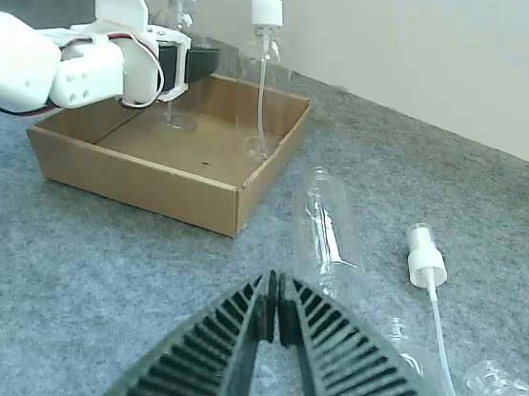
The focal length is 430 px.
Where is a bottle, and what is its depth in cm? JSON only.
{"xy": [262, 87], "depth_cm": 32.1}
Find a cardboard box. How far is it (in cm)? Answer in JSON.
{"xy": [120, 142], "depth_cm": 35.4}
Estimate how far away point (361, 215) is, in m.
0.324
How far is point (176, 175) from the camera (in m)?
0.264
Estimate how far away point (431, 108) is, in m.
0.452
